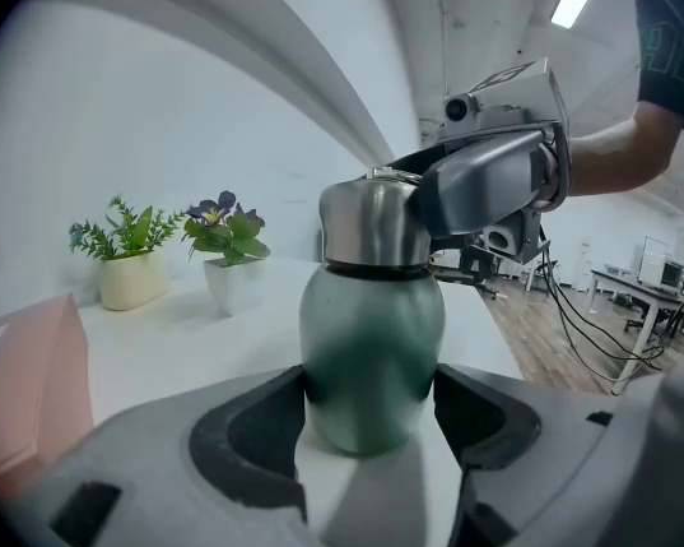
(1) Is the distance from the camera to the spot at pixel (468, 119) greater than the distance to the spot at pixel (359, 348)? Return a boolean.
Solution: true
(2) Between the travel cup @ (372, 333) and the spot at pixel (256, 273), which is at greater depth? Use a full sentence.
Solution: In this photo, of the travel cup @ (372, 333) and the spot at pixel (256, 273), the more distant one is the spot at pixel (256, 273).
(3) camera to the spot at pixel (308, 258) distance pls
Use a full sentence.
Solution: Relative to the camera, the spot at pixel (308, 258) sits at a depth of 88.9 centimeters.
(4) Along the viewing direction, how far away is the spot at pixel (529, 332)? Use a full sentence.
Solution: The camera's distance to the spot at pixel (529, 332) comes out to 133.1 centimeters.
